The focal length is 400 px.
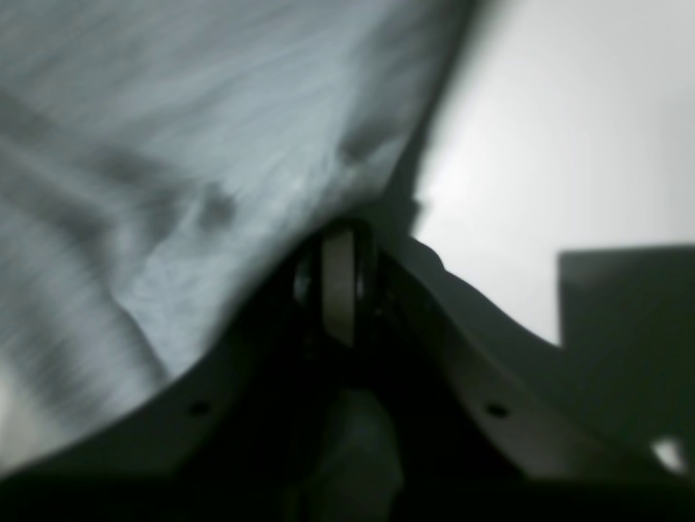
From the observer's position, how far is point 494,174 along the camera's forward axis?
0.311 feet

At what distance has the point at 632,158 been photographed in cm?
8.4

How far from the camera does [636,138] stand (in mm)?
83

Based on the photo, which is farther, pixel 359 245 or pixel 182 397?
pixel 359 245

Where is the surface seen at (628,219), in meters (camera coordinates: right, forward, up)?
(0.060, 0.086, 0.009)

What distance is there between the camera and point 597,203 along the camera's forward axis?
0.287 feet

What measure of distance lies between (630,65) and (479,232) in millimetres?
45

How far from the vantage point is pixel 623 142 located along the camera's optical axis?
0.084 metres

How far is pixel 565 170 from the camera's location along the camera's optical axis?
0.089m

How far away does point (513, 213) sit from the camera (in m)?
0.094

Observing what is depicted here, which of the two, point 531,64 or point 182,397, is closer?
point 182,397

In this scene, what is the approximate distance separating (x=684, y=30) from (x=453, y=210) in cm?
5.6

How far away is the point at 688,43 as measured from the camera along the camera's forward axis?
7.8 cm

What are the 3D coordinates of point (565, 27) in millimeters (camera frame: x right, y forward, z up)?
(47, 86, 50)

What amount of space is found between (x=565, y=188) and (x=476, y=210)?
20 mm

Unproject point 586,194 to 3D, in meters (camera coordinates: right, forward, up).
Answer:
(0.053, 0.088, 0.015)

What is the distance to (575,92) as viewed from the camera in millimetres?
86

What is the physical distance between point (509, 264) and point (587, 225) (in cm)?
1.8
